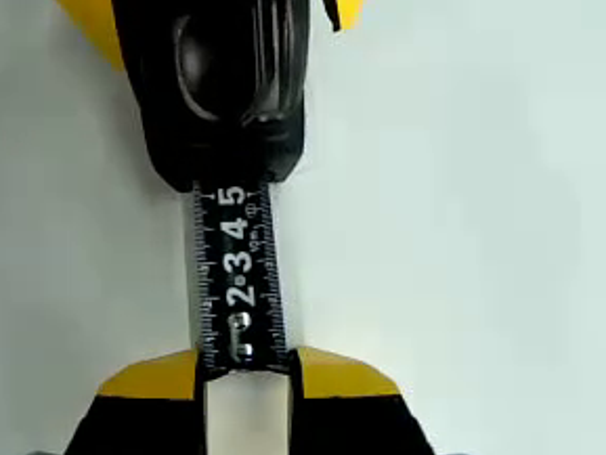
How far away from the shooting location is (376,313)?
142 millimetres

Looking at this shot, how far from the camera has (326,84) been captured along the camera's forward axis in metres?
0.155

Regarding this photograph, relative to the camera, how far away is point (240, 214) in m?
0.124

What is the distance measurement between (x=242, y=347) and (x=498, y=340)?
0.294 feet

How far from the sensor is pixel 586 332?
0.487 ft

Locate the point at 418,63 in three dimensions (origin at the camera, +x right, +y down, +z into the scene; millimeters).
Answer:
(46, -62, 161)

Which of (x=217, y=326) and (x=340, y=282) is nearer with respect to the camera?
(x=217, y=326)

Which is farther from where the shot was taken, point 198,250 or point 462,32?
point 462,32

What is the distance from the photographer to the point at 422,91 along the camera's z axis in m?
0.159

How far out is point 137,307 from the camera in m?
0.134

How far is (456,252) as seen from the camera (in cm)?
14.9

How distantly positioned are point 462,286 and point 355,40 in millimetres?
100

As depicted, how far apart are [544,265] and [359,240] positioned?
0.074 metres

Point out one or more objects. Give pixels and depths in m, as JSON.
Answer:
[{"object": "blade", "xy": [235, 265], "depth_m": 0.121}]

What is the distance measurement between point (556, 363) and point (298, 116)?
0.436 feet

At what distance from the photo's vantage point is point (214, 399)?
0.433 ft

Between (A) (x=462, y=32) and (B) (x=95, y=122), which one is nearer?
(B) (x=95, y=122)

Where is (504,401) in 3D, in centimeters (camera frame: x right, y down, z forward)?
(7.3, 6.5, 14.1)
